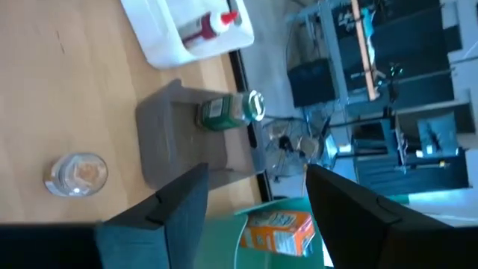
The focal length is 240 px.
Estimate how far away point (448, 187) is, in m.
4.221
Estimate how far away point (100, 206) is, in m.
0.272
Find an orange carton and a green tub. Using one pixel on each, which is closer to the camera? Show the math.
Orange carton: at (280, 230), depth: about 39.6 cm
Green tub: at (254, 258), depth: about 48.1 cm
Depths: 39.6 < 48.1
Closer to the camera: orange carton
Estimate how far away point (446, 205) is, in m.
4.262
